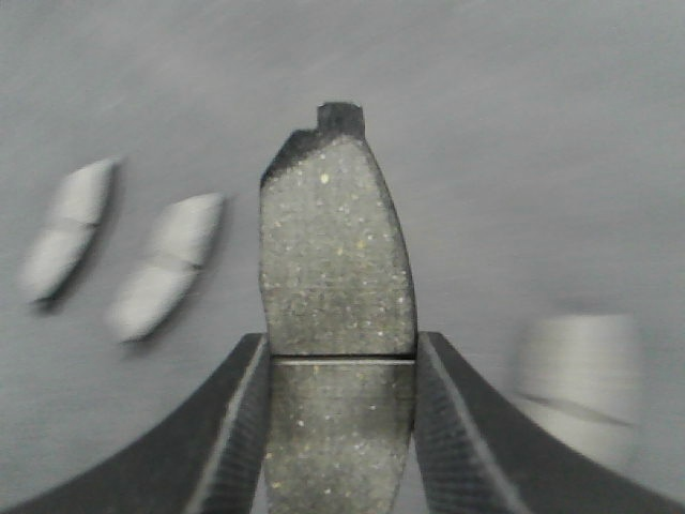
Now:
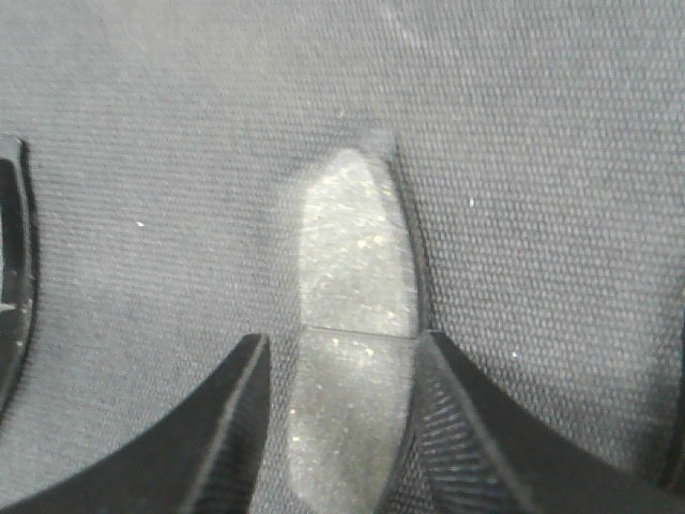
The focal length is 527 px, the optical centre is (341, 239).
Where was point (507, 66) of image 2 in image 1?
[455, 221]
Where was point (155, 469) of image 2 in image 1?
on the gripper
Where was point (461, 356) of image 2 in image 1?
on the gripper
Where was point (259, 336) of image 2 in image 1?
on the gripper
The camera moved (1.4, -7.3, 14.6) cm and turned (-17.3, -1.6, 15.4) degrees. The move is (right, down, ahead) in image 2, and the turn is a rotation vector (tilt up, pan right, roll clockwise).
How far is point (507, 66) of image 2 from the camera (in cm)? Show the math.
Match in image 1: (455, 221)
Lens distortion: small
Corrected for the turn = (455, 221) rotated by (17.3, 1.6, -15.4) degrees = (447, 21)
Disparity in x = 447 - 507 = -60 px
Pixels from centre = 447 - 341 = 106 px
Depth = (focal length * move right - pixels from centre * move ahead) / disparity = (527 * 1.4 - 106 * 14.6) / (-60) = (737.8 - 1547.6) / (-60) = -809.8 / (-60) = 13.5 cm
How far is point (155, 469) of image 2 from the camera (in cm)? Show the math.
Match in image 1: it moves with the camera, so can't triangulate
Depth by eye: about 6.7 cm
